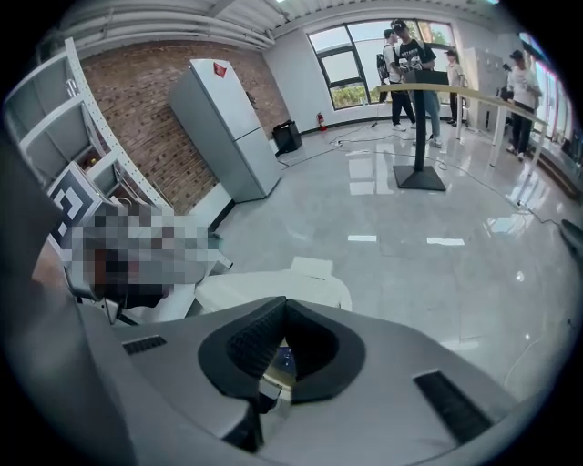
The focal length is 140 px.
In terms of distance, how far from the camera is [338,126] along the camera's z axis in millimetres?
2887

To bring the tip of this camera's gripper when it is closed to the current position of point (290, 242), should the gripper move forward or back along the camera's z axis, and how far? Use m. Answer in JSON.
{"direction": "forward", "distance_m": 0.831}

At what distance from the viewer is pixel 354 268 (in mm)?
644

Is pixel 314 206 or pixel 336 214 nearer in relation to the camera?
pixel 336 214

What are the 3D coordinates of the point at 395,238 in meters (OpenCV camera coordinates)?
(0.588, 0.033, 0.649)

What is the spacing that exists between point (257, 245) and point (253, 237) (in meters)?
0.118

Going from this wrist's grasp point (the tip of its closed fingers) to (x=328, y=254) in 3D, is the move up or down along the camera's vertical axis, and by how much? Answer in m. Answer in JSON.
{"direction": "down", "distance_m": 0.075}

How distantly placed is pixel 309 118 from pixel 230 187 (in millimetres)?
3059

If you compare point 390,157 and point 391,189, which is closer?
point 391,189

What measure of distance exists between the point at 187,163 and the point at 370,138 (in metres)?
2.495

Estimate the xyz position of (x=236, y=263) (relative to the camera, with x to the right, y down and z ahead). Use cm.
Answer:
(-40.7, 24.3, 100.8)

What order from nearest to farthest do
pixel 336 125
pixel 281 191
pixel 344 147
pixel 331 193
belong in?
pixel 331 193 → pixel 281 191 → pixel 344 147 → pixel 336 125

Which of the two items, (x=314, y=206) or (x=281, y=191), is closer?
(x=314, y=206)

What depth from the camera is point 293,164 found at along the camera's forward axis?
1944 millimetres

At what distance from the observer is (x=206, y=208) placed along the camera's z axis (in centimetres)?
142.6

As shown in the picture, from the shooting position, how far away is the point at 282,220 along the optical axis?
3.708 feet

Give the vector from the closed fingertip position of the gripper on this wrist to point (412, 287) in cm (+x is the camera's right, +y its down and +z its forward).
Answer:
(55.4, 19.3, 36.1)

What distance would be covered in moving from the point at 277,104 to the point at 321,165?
8.036 ft

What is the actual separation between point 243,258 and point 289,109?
12.813 ft

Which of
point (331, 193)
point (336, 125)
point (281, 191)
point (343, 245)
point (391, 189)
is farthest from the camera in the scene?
point (336, 125)

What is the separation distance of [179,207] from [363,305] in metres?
1.681

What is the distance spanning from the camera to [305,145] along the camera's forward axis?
2.483 metres

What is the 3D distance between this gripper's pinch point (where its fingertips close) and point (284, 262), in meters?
0.753

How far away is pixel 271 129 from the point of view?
243.0 cm

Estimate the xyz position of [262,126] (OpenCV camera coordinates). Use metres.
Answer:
(-0.495, -1.988, 2.183)

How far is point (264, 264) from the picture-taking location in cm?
89.8

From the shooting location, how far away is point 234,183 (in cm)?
145.7
